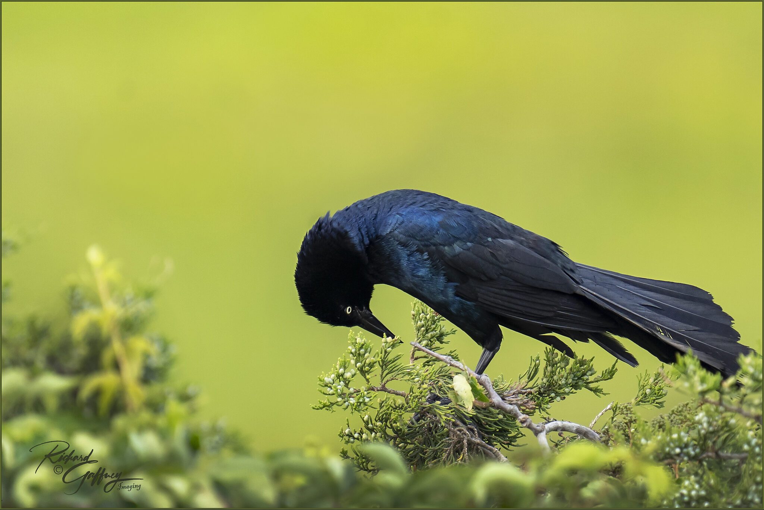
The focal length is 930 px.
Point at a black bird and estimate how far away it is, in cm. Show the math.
Position in the image: (499, 281)
Edge pixels: (303, 242), (750, 348)
Span in pixels = √((750 - 303)² + (348 - 242)²) = 459 px
Real span ≈ 38.1 cm
Depth = focal length · real span / span in pixels = 930 · 38.1 / 459 = 77.2 cm
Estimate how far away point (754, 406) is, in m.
0.48
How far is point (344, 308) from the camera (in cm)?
80.9
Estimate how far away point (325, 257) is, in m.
0.79
